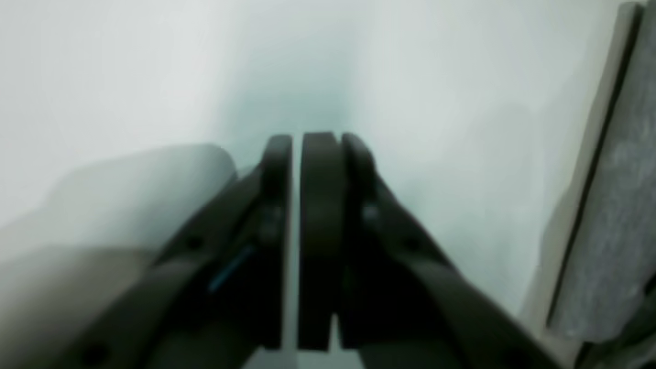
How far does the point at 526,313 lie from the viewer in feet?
0.690

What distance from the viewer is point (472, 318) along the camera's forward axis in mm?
68

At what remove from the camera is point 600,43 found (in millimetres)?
212

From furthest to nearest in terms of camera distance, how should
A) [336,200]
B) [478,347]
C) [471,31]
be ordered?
[471,31], [336,200], [478,347]

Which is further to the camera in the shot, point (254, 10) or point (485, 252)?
point (485, 252)

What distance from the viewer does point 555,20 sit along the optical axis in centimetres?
19.5

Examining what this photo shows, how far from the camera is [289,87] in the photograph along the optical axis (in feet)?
0.452

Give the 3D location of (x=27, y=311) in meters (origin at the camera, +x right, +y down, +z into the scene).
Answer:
(-0.067, 0.028, 0.109)

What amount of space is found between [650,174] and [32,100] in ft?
0.739

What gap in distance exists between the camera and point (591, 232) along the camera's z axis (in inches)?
8.42

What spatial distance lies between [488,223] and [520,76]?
0.186ft

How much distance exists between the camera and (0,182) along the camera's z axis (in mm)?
104

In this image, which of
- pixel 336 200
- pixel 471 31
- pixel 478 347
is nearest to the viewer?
pixel 478 347

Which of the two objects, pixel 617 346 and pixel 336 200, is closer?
pixel 336 200

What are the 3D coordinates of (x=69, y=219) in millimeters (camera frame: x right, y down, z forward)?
(-59, 8, 111)

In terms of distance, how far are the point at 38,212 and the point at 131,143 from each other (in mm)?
25

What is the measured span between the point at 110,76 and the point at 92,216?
33 mm

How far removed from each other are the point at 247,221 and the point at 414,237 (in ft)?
0.096

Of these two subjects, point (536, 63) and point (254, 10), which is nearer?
point (254, 10)

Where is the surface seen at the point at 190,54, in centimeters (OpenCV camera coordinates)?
(-3.4, -3.2, 12.2)

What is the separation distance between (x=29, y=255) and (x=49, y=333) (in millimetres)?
19

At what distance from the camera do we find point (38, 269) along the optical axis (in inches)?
4.29

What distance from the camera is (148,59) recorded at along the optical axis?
0.117m
